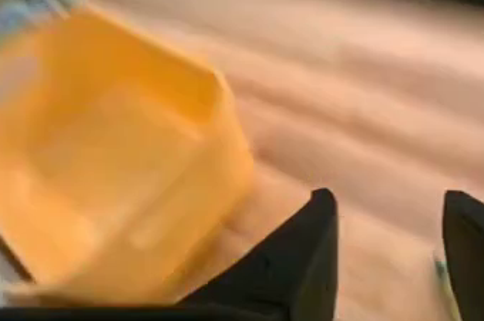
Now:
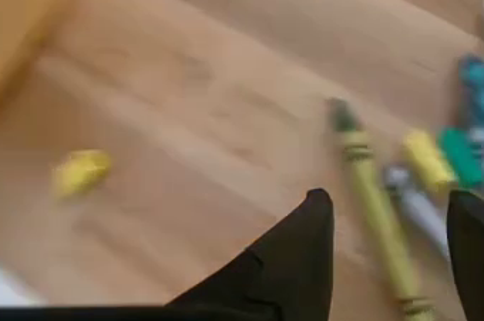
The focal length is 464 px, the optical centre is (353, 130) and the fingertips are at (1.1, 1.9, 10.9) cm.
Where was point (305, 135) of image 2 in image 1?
[411, 290]
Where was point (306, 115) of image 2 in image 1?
[414, 270]
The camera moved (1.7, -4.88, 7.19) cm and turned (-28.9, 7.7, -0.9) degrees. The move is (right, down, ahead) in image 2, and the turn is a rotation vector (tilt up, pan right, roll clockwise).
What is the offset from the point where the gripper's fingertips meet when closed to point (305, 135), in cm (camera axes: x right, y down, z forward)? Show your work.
Same point in image 1: (411, 290)
Lens distortion: small
Without the rotation = (411, 290) rotated by (28.9, -7.7, 0.9) degrees = (345, 49)
Parallax in y = 49 − 135 = -86 px
Pixels from centre = 49 − 130 = -81 px
Depth = (focal length × move down − pixels from centre × move ahead) ÷ parallax = (464 × (-4.88) − (-81) × 7.19) ÷ (-86) = (-2264.32 − (-582.39)) ÷ (-86) = -1681.93 ÷ (-86) = 19.6 cm
Right of the camera = (x − centre x) × depth ÷ focal length = (305 − 353) × 19.6 ÷ 464 = -2.0 cm
Down from the camera = (y − centre y) × depth ÷ focal length = (135 − 130) × 19.6 ÷ 464 = 0.2 cm
Offset = (right, down, depth) − fingertips = (-2.0, 0.2, 19.6) − (1.1, 1.9, 10.9) = (-3.1, -1.7, 8.7) cm
Between the fingers? no
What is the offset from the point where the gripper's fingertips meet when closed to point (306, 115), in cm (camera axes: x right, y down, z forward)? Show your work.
Same point in image 1: (414, 270)
Lens distortion: small
Without the rotation = (414, 270) rotated by (28.9, -7.7, 0.9) degrees = (349, 30)
Parallax in y = 30 − 115 = -85 px
Pixels from centre = 30 − 130 = -100 px
Depth = (focal length × move down − pixels from centre × move ahead) ÷ parallax = (464 × (-4.88) − (-100) × 7.19) ÷ (-85) = (-2264.32 − (-719)) ÷ (-85) = -1545.32 ÷ (-85) = 18.2 cm
Right of the camera = (x − centre x) × depth ÷ focal length = (306 − 353) × 18.2 ÷ 464 = -1.8 cm
Down from the camera = (y − centre y) × depth ÷ focal length = (115 − 130) × 18.2 ÷ 464 = -0.6 cm
Offset = (right, down, depth) − fingertips = (-1.8, -0.6, 18.2) − (1.1, 1.9, 10.9) = (-2.9, -2.5, 7.3) cm
Between the fingers? no
